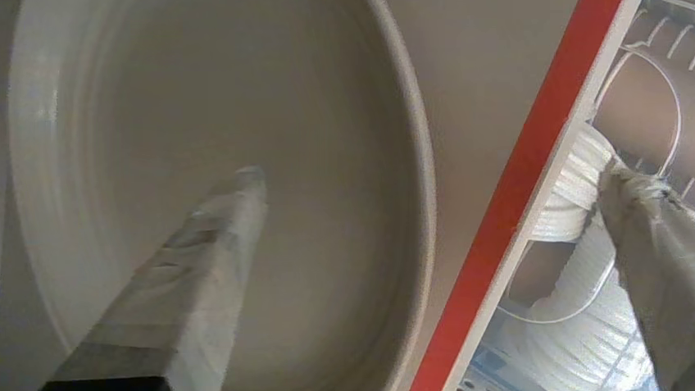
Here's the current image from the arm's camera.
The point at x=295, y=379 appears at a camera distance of 17.5 cm.
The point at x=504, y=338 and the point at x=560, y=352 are 4.2 cm apart.
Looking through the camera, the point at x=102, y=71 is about 20.3 cm away.
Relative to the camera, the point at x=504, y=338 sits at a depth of 36.0 cm.
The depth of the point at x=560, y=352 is 33.0 cm.
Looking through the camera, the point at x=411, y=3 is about 14.4 cm away.
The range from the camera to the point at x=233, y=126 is 18.3 cm.
